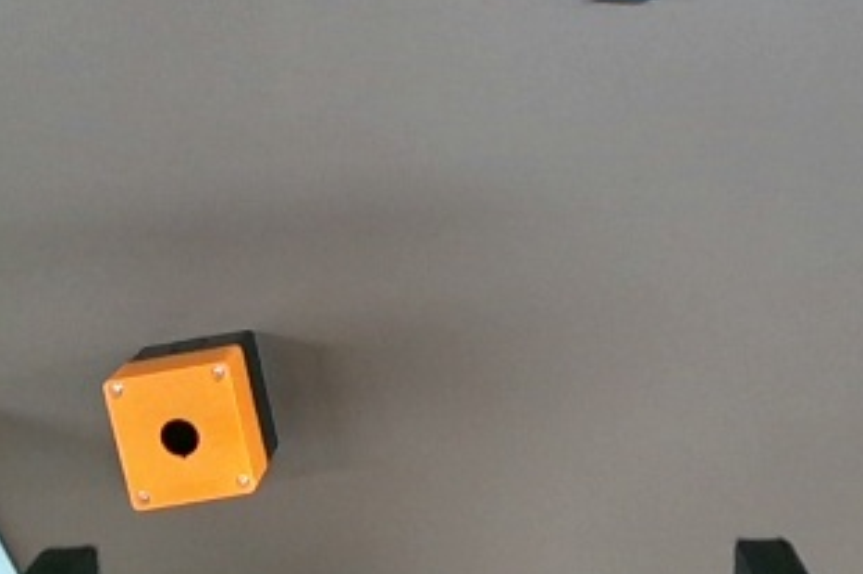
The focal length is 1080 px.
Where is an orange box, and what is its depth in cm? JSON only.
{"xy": [190, 409], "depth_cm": 58.8}
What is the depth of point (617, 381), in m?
0.64
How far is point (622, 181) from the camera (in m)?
0.63
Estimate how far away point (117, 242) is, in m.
0.64
